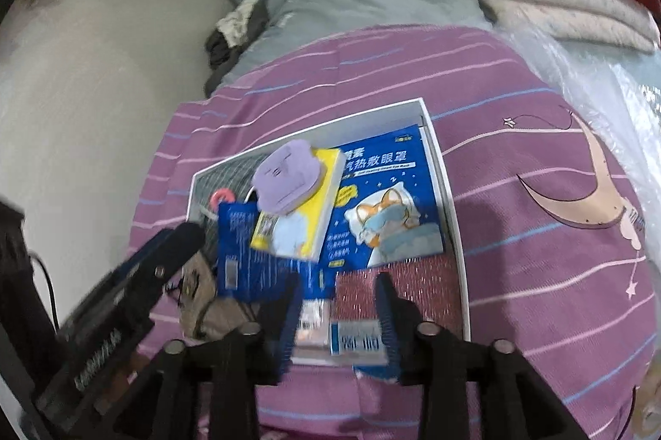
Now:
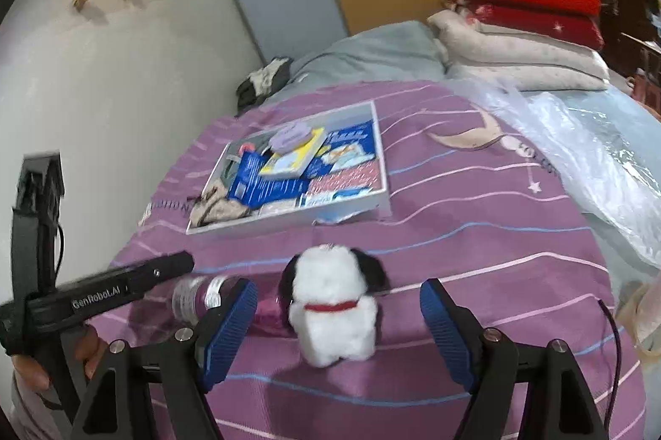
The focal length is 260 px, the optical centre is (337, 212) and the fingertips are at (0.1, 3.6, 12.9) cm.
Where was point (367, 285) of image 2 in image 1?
out of view
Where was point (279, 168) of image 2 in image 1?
[281, 248]
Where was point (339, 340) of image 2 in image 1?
out of view
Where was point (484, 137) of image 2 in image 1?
[602, 211]
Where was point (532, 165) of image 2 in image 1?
[640, 260]
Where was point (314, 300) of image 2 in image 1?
out of view
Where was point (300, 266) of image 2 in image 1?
out of view
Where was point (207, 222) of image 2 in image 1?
[205, 335]
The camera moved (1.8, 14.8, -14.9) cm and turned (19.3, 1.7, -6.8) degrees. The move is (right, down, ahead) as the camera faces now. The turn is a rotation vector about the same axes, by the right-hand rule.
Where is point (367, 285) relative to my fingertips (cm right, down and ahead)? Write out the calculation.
In image 1: out of view, so can't triangulate
Depth ≈ 16.3 cm
Right of the camera ≈ 1.9 cm
Down from the camera ≈ 4.8 cm
Offset = (right, down, depth) − fingertips = (1.9, 4.8, 16.3) − (0.1, 3.6, 12.9) = (1.8, 1.2, 3.4) cm
If I closed now, would that point be between the fingertips? no
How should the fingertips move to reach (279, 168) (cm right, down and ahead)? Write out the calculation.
In image 1: (281, 248)
Lens distortion: small
With the camera's turn undone = (281, 248) rotated by (-19.3, -1.7, 6.8) degrees = (256, 337)
Parallax in y = 337 − 168 = 169 px
Pixels from centre = 337 − 212 = 125 px
Depth = (focal length × move down − pixels from centre × move ahead) ÷ parallax = (260 × 14.8 − 125 × (-14.9)) ÷ 169 = (3848 − (-1862.5)) ÷ 169 = 5710.5 ÷ 169 = 33.8 cm
Right of the camera ≈ -7.8 cm
Down from the camera ≈ -5.9 cm
Offset = (right, down, depth) − fingertips = (-7.8, -5.9, 33.8) − (0.1, 3.6, 12.9) = (-7.9, -9.5, 20.9) cm
If I closed now, would that point be between the fingertips? no
